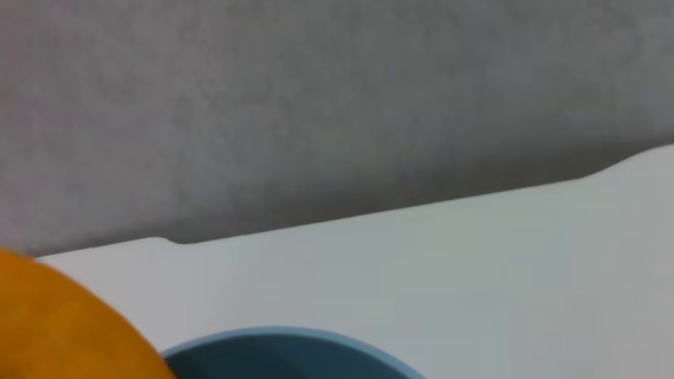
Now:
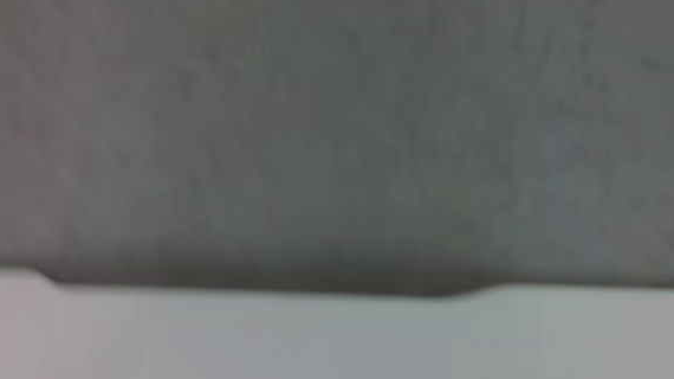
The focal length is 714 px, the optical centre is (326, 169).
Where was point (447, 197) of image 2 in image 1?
[561, 67]
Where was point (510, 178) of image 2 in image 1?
[629, 29]
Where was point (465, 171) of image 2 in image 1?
[576, 33]
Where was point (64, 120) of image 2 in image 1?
[150, 76]
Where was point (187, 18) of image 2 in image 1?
out of view
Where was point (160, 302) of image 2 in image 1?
[280, 237]
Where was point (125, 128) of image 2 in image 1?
[211, 70]
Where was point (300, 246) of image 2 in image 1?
[410, 155]
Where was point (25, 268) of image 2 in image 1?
[144, 233]
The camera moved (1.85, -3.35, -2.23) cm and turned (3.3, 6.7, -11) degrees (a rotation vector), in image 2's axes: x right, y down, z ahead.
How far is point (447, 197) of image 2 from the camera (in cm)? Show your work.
In image 1: (561, 67)
Lens distortion: small
With the camera's turn undone = (561, 67) rotated by (-3.3, -6.7, 11) degrees = (482, 148)
Disparity in y = 148 - 197 = -49 px
Pixels from centre = 148 - 169 = -21 px
Depth = (focal length * move down - pixels from centre * move ahead) / disparity = (714 * (-3.35) - (-21) * (-2.23)) / (-49) = (-2391.9 - 46.83) / (-49) = -2438.73 / (-49) = 49.8 cm
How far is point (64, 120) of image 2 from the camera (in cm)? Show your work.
In image 1: (150, 76)
Lens distortion: small
With the camera's turn undone = (150, 76) rotated by (-3.3, -6.7, 11) degrees = (79, 74)
Disparity in y = 74 - 120 = -46 px
Pixels from centre = 74 - 169 = -95 px
Depth = (focal length * move down - pixels from centre * move ahead) / disparity = (714 * (-3.35) - (-95) * (-2.23)) / (-46) = (-2391.9 - 211.85) / (-46) = -2603.75 / (-46) = 56.6 cm
